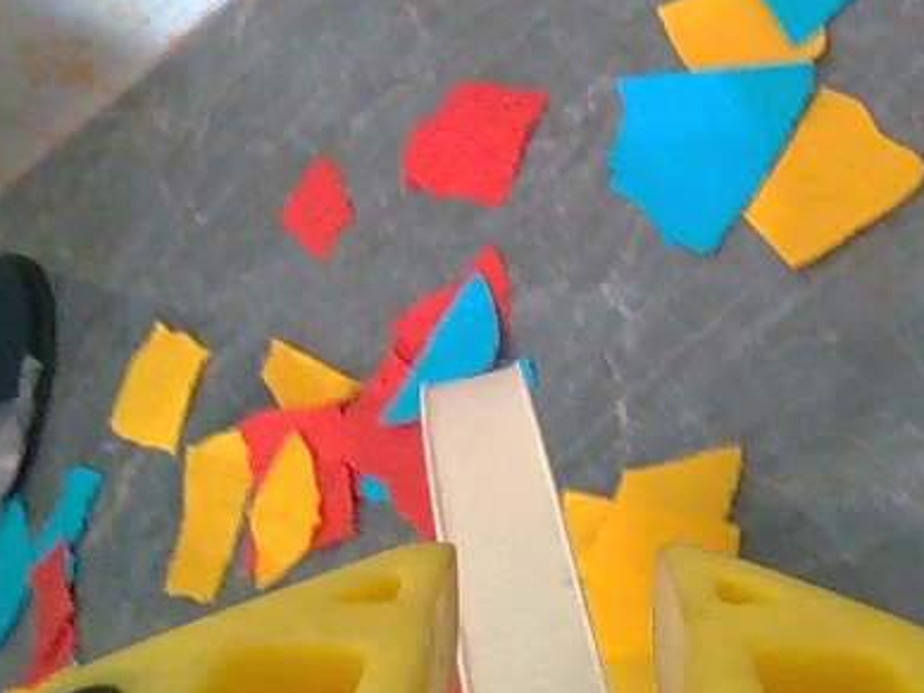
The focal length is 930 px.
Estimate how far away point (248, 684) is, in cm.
7.2
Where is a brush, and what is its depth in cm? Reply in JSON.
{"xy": [503, 529], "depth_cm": 16.3}
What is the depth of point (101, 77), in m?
0.622
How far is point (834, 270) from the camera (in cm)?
29.0
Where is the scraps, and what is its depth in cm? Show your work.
Location: (706, 141)
Opposite edges: (712, 70), (712, 251)
Size in the image = 251 - 70 = 181 px
Actual size ≈ 6.7 cm
Depth = focal length * actual size / size in the image = 930 * 6.7 / 181 = 34.4 cm
